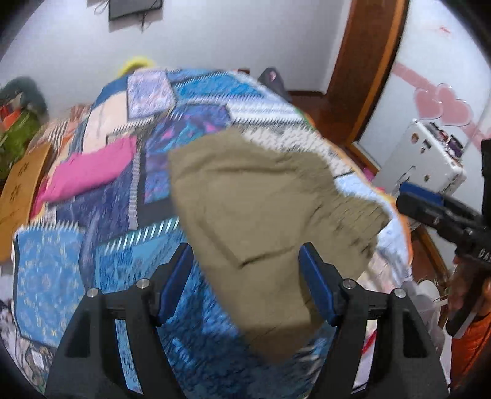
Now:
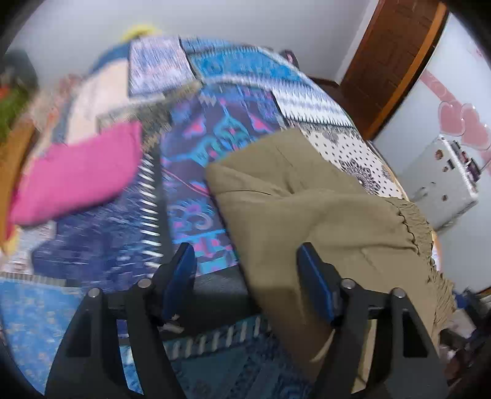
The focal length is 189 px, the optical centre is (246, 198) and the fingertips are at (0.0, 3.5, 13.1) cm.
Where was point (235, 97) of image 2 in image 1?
[196, 112]
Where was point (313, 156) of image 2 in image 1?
[236, 141]
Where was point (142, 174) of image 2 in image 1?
[133, 163]
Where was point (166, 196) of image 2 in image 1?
[146, 172]
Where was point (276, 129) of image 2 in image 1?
[222, 130]
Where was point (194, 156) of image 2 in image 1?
[163, 150]
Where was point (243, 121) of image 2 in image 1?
[199, 128]
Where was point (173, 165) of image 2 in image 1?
[151, 156]
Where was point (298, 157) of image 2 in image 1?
[228, 142]
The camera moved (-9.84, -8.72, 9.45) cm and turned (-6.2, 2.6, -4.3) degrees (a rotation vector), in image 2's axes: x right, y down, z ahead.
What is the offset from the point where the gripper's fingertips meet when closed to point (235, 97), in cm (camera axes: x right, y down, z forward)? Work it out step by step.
In image 1: (196, 112)
Lens distortion: too large to triangulate
Depth by eye ≈ 26.4 cm
Right of the camera ≈ -1.7 cm
Down from the camera ≈ -15.8 cm
Offset = (right, down, depth) - fingertips = (-1.7, -15.8, 26.4) - (0.0, 3.5, 13.1) = (-1.7, -19.3, 13.3) cm
Would closing now pinch that exact spot? no
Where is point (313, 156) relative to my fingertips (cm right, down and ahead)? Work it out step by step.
In image 1: (236, 141)
Lens distortion: small
With the camera's turn undone = (236, 141) rotated by (6.2, -2.6, 4.3) degrees = (232, 117)
Disparity in x = 232 - 313 = -81 px
Pixels from centre = 232 - 246 = -14 px
Depth = (focal length * move right - pixels from centre * move ahead) / disparity = (189 * (-9.84) - (-14) * 9.45) / (-81) = (-1859.76 - (-132.3)) / (-81) = -1727.46 / (-81) = 21.3 cm
Right of the camera ≈ 8.1 cm
Down from the camera ≈ -5.1 cm
Offset = (right, down, depth) - fingertips = (8.1, -5.1, 21.3) - (0.0, 3.5, 13.1) = (8.1, -8.6, 8.2) cm
Would closing now pinch that exact spot? no
